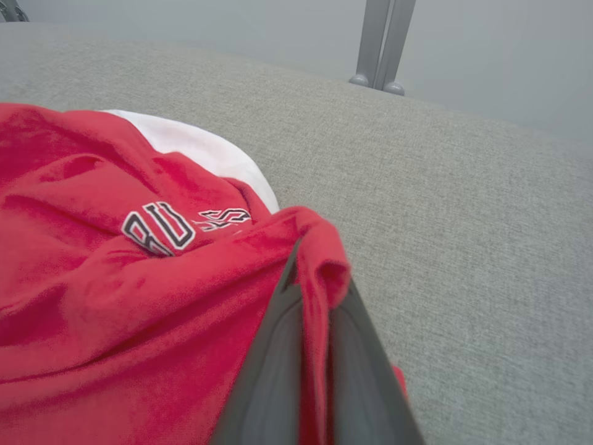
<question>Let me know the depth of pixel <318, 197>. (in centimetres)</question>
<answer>around 19.2 cm</answer>
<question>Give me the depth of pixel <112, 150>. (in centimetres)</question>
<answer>around 15.8 cm</answer>
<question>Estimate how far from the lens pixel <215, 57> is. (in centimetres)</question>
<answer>around 32.4 cm</answer>
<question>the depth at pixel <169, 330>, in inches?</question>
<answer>around 4.2 in</answer>
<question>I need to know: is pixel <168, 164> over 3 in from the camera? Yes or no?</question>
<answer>yes</answer>
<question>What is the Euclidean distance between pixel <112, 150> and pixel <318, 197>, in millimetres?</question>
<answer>around 116 mm</answer>
